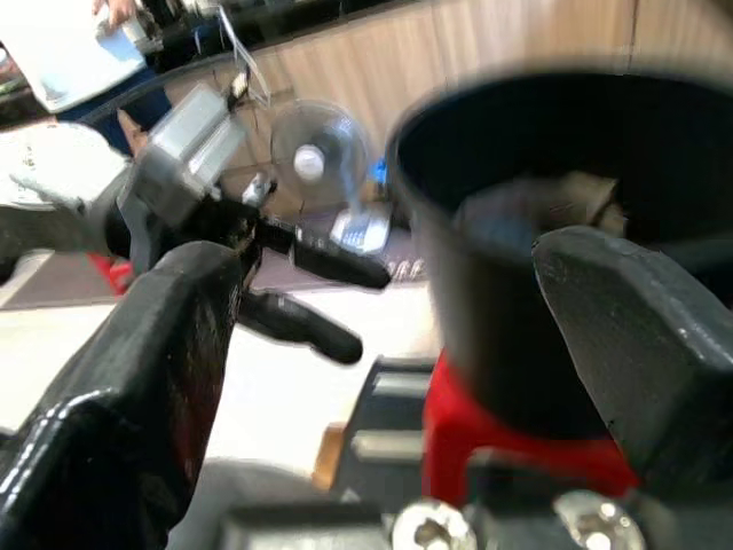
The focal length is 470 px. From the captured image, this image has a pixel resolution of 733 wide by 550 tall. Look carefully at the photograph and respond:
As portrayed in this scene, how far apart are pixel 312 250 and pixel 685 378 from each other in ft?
0.647

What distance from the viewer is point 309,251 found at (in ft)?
0.800

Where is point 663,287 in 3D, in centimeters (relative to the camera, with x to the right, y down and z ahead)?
(4.4, 0.2, 6.6)

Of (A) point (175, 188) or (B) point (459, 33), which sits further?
(B) point (459, 33)

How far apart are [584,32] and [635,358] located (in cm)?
116.6

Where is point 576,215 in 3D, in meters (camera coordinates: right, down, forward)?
(0.208, -0.053, 0.442)

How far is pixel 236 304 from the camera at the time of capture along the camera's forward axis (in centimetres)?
9.4

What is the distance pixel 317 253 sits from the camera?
0.242m

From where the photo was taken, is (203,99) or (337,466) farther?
(337,466)

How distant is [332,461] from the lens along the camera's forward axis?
0.855m

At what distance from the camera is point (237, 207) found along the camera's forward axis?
0.223 meters

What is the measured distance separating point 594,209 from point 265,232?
333 millimetres

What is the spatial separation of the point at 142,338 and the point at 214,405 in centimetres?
2.5

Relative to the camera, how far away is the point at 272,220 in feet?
0.841

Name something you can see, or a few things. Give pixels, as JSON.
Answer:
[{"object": "bucket", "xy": [487, 309]}]

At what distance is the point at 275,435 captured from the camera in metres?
0.966

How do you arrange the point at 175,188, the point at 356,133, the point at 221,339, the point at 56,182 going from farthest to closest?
1. the point at 356,133
2. the point at 56,182
3. the point at 175,188
4. the point at 221,339

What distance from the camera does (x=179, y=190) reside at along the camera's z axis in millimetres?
165
